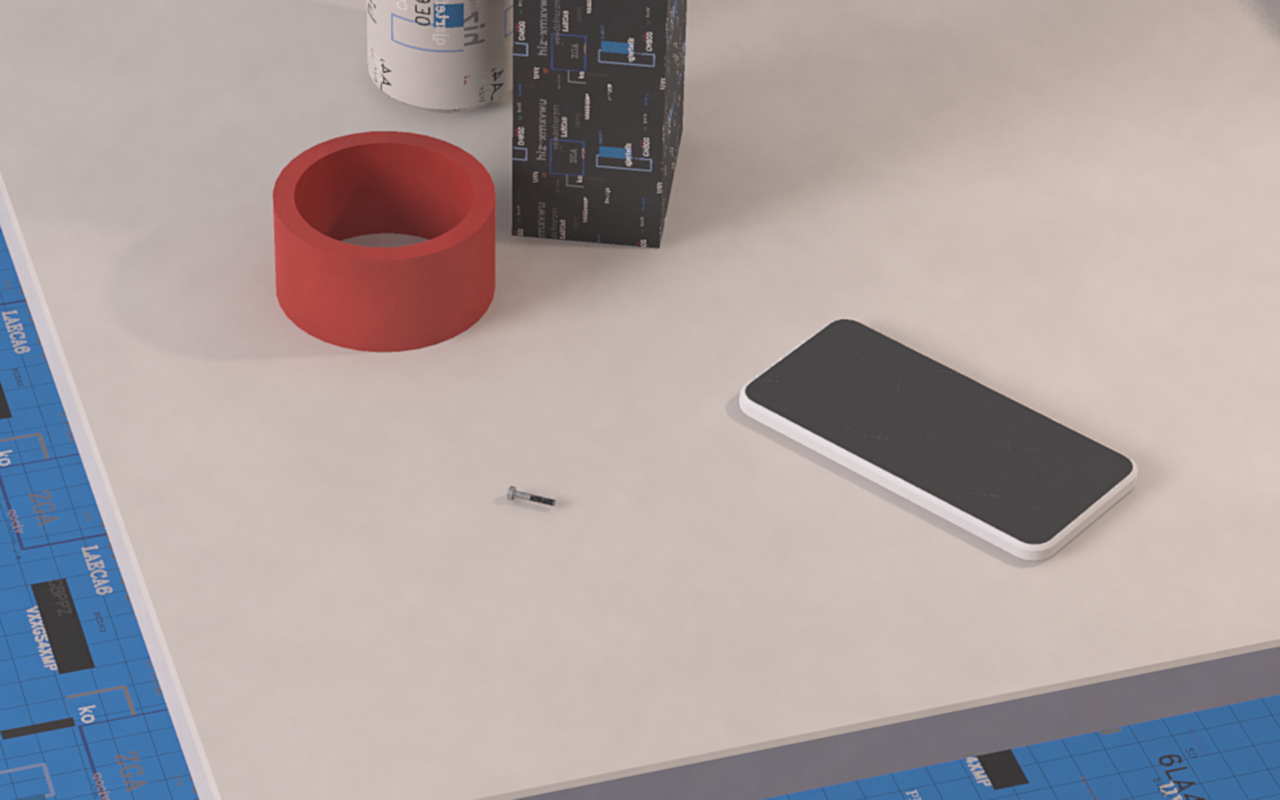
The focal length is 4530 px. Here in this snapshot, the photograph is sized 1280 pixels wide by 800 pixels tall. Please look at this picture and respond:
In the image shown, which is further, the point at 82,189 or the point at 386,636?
the point at 82,189

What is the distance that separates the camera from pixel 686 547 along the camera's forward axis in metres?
1.81

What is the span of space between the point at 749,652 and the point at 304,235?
27.8 cm

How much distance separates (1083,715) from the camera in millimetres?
1761

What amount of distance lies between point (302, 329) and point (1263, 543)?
16.28 inches

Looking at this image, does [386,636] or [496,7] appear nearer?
[386,636]

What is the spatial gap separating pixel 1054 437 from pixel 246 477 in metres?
0.33

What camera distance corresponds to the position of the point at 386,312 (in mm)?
1891

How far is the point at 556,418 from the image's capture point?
1.87 meters

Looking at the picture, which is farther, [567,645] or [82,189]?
[82,189]

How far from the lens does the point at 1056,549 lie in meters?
1.81

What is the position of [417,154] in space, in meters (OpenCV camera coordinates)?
(-0.095, -0.105, 1.942)

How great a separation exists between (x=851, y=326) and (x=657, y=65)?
0.449ft

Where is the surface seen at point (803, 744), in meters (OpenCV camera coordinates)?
(0.062, 0.131, 1.723)

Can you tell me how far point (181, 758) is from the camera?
2.90m

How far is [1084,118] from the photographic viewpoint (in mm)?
2052

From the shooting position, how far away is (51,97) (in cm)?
204.7
